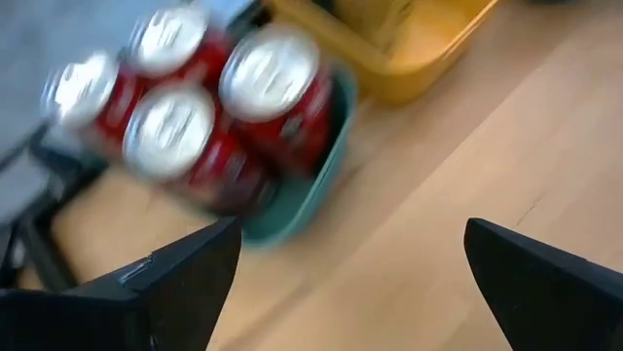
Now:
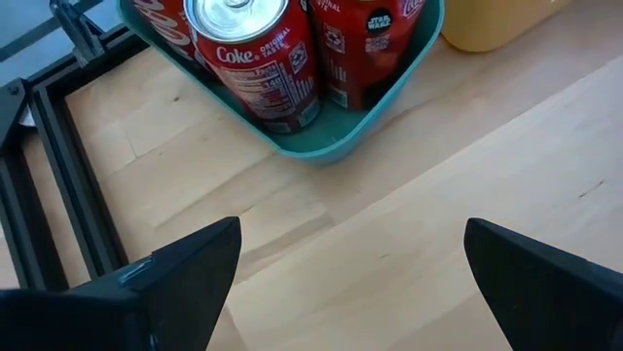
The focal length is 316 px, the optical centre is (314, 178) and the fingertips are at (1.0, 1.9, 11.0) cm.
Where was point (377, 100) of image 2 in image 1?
[321, 167]
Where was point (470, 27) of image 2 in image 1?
[390, 85]
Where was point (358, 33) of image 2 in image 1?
[278, 136]
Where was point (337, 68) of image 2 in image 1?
[278, 156]
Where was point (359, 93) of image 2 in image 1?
[304, 166]
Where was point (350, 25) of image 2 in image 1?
[270, 133]
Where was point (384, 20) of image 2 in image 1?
[296, 122]
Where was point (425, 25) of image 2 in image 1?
[341, 104]
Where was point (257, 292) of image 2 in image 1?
out of view
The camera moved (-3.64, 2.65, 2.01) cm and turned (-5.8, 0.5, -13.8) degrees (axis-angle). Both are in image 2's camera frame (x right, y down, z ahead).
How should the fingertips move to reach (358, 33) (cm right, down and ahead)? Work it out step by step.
Match in image 1: (278, 136)
Lens distortion: small
With the camera's turn undone = (278, 136) rotated by (5.8, -0.5, 13.8) degrees = (290, 95)
Disparity in x = 290 − 358 = -68 px
Pixels from centre = 290 − 314 = -24 px
Depth = (focal length × move right − pixels from centre × move ahead) / disparity = (316 × (-3.64) − (-24) × 2.01) / (-68) = (-1150.24 − (-48.24)) / (-68) = -1102 / (-68) = 16.2 cm
Right of the camera = (x − centre x) × depth / focal length = (358 − 314) × 16.2 / 316 = 2.3 cm
Down from the camera = (y − centre y) × depth / focal length = (33 − 178) × 16.2 / 316 = -7.4 cm
From the fingertips = (right, down, depth) − fingertips = (2.3, -7.4, 16.2) − (1.0, 1.9, 11.0) = (1.3, -9.3, 5.2) cm
Between the fingers? no
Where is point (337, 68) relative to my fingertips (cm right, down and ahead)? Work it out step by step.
Match in image 1: (278, 156)
Lens distortion: small
With the camera's turn undone = (278, 156) rotated by (5.8, -0.5, 13.8) degrees = (285, 115)
Disparity in x = 285 − 337 = -52 px
Pixels from centre = 285 − 314 = -29 px
Depth = (focal length × move right − pixels from centre × move ahead) / disparity = (316 × (-3.64) − (-29) × 2.01) / (-52) = (-1150.24 − (-58.29)) / (-52) = -1091.95 / (-52) = 21.0 cm
Right of the camera = (x − centre x) × depth / focal length = (337 − 314) × 21.0 / 316 = 1.5 cm
Down from the camera = (y − centre y) × depth / focal length = (68 − 178) × 21.0 / 316 = -7.3 cm
From the fingertips = (right, down, depth) − fingertips = (1.5, -7.3, 21.0) − (1.0, 1.9, 11.0) = (0.5, -9.2, 10.0) cm
Between the fingers? no
